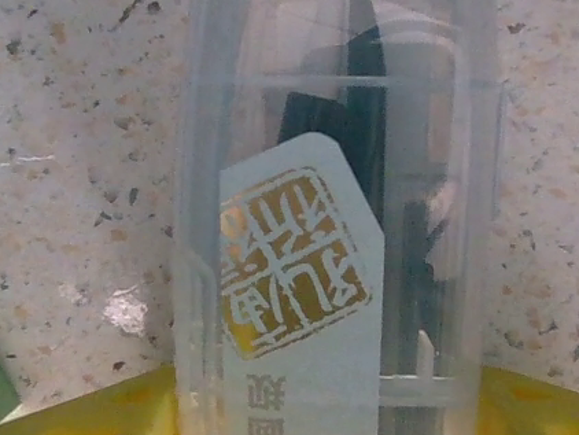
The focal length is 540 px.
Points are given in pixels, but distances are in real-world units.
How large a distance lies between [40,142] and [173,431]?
0.054 m

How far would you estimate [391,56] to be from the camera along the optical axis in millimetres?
79

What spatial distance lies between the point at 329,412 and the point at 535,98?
58 mm

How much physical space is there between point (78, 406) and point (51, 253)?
31 mm

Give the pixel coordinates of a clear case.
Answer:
[340,232]

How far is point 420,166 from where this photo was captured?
0.079m

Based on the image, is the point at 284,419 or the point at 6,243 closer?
the point at 284,419

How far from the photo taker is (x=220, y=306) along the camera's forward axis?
0.079 m

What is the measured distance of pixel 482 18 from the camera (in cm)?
8.1

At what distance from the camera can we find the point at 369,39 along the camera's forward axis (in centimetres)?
8.0

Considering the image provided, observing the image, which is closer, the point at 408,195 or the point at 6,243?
the point at 408,195

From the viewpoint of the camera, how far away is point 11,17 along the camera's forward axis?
0.300 feet

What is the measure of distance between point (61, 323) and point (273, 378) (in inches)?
1.81

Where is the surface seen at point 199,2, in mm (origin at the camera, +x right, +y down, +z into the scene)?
(-15, -35, 86)

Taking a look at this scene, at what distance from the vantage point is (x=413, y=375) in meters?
0.079

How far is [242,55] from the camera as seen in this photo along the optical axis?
3.32 inches

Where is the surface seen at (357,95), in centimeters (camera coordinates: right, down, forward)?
(1.0, -1.8, 7.8)
